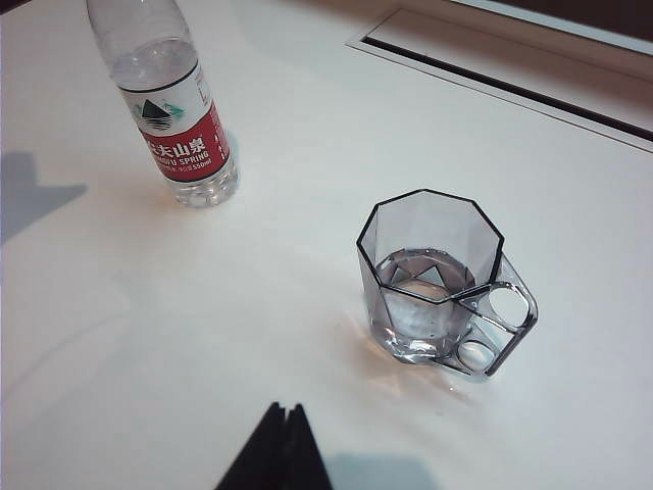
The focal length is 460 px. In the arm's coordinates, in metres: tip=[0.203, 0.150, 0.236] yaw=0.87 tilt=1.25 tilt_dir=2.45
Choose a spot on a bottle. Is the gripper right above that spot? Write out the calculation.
Bottle: at (144, 40)
Where the gripper would land: below the picture
Error right in the picture ≈ -0.119 m
Error up in the picture ≈ 0.256 m
Picture right, in the arm's axes = (cos(yaw), sin(yaw)) = (cos(0.87), sin(0.87)) = (0.645, 0.764)
Picture up, in the arm's axes = (-sin(yaw), cos(yaw)) = (-0.764, 0.645)
Move = error right × picture right + error up × picture up = -0.119 × (0.645, 0.764) + 0.256 × (-0.764, 0.645) = (-0.272, 0.074) m
New position = tip + move = (0.203, 0.150) + (-0.272, 0.074) = (-0.069, 0.224) m
Length of the move = √((-0.272)² + 0.074²) = 0.282 m
Lined up (within 0.02 m)? 0.282 ≥ 0.02, so no
